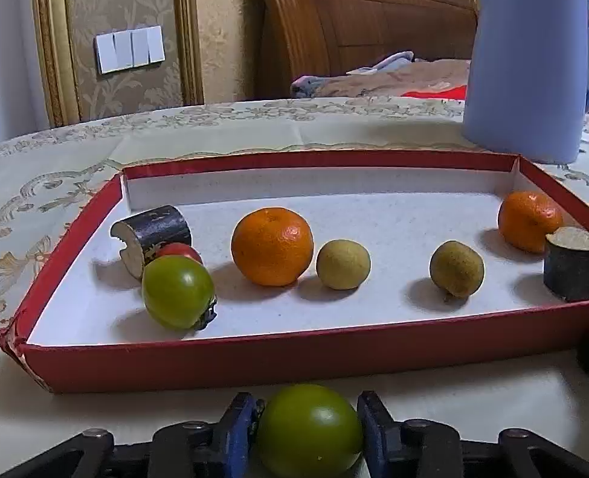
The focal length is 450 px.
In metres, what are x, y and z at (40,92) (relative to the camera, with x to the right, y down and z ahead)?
(-0.533, -0.325, 0.817)

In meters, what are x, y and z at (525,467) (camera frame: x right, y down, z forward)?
(0.046, 0.044, 0.073)

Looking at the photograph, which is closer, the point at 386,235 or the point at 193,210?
the point at 386,235

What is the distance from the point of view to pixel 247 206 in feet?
1.069

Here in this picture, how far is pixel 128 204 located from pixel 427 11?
196.0 centimetres

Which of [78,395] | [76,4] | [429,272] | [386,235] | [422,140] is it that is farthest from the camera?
[76,4]

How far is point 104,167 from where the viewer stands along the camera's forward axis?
43.7 centimetres

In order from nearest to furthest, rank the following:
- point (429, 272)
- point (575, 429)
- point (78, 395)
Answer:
point (575, 429) → point (78, 395) → point (429, 272)

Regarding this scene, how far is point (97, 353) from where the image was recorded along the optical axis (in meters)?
0.156

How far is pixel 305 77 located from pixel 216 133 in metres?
0.793

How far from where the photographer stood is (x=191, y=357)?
0.532 feet

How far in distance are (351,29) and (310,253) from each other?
140.6 centimetres

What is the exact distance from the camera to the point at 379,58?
1567 mm

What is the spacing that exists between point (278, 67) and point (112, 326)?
3.767 ft

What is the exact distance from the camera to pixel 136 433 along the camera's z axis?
15.7 cm

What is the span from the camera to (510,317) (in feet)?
0.542

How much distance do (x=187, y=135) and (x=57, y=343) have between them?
0.362 metres

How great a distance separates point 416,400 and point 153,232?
0.160 metres

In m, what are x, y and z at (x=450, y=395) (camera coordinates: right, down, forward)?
(0.064, 0.063, 0.170)

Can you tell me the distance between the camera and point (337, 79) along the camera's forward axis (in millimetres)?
1228

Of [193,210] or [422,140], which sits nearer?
[193,210]

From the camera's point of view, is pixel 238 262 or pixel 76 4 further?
pixel 76 4

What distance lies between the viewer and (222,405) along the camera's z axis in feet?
0.553
